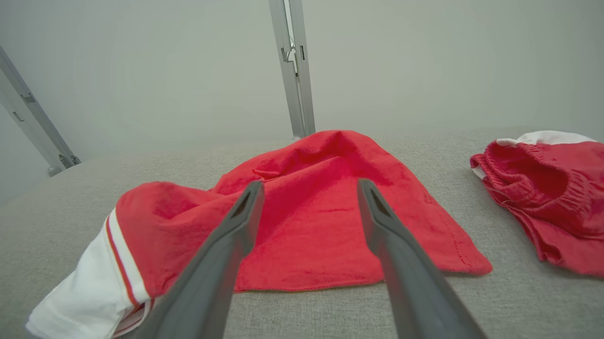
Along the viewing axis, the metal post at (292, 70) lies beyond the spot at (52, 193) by 25 cm.
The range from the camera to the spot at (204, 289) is 6 cm.
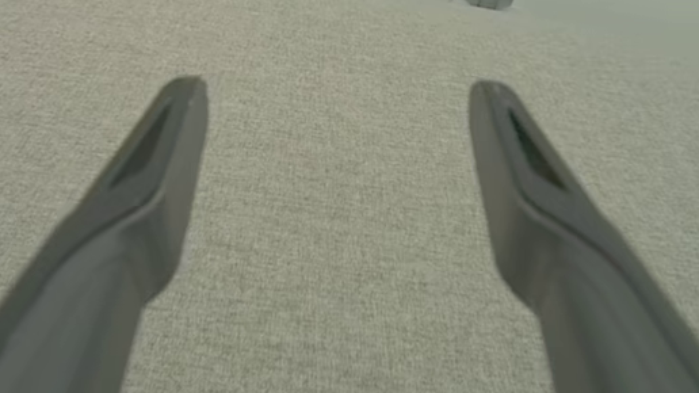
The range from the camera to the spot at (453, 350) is 24 cm.
